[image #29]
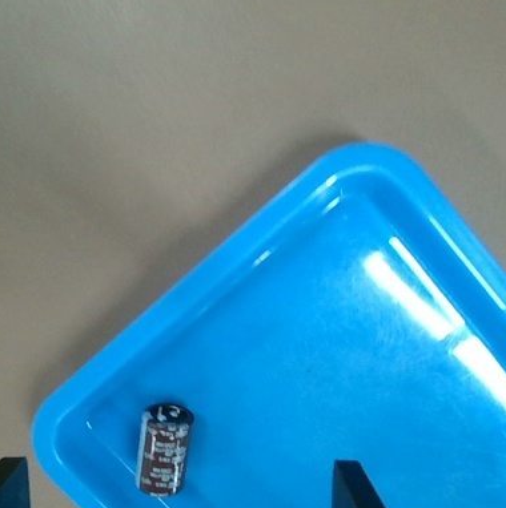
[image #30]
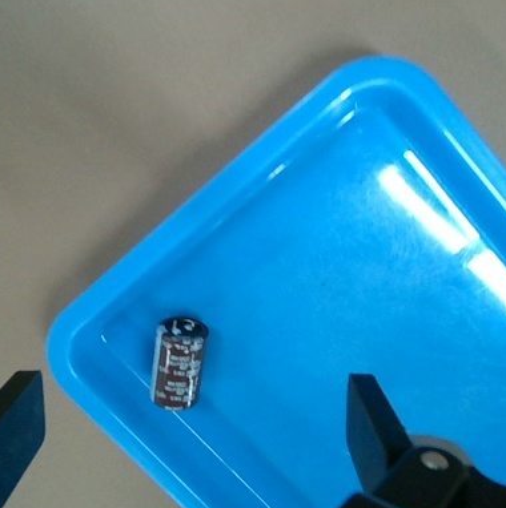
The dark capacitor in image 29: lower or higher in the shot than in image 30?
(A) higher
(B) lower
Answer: B
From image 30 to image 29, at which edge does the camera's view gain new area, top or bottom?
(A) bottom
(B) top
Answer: B
